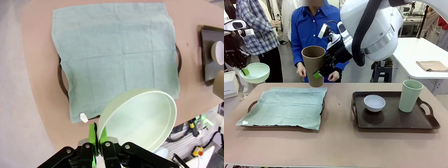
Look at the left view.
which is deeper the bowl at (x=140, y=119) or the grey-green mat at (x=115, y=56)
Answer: Probably the grey-green mat.
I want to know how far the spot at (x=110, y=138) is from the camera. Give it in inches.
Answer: About 4.9 inches from the camera.
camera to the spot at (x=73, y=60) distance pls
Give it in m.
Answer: Close to 0.372 meters.
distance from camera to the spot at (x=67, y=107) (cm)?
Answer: 40.8 centimeters or so.
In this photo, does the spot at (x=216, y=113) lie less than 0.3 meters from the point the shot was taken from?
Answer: No.
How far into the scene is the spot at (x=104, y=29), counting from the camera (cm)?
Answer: The spot at (x=104, y=29) sits about 35.9 centimeters away.
